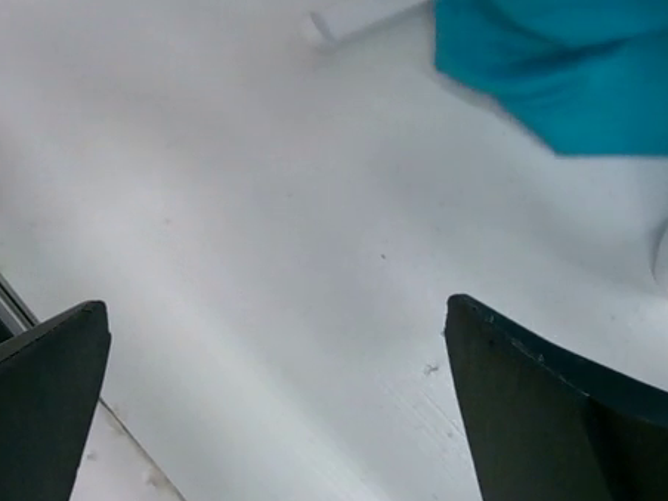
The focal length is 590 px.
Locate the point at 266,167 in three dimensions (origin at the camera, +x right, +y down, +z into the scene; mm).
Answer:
(-53, -65, 453)

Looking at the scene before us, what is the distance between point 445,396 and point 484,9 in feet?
0.926

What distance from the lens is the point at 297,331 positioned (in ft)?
1.380

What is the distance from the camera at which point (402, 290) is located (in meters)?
0.436

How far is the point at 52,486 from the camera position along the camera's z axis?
0.113 metres

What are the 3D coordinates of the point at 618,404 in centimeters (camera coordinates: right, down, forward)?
(3.8, 2.1, 8.2)

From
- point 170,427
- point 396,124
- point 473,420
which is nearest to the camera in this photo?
point 473,420

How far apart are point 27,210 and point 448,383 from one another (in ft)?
1.104

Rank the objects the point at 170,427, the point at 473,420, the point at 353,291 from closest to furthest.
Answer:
1. the point at 473,420
2. the point at 170,427
3. the point at 353,291

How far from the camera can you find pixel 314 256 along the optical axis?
0.437m

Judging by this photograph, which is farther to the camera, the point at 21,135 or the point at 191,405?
the point at 21,135

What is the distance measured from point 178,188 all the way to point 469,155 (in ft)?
0.759

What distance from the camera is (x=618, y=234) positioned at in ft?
1.524

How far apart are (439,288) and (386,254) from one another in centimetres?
4.6

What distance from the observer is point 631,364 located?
0.436 metres

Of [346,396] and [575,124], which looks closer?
[346,396]

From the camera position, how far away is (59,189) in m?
0.434

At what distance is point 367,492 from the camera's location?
39.5 centimetres

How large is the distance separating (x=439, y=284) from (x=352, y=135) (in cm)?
13.6

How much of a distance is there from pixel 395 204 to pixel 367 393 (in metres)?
0.144

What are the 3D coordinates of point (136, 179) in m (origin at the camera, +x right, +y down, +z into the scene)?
(-0.153, -0.055, 0.442)

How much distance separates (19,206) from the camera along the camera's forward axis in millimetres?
427
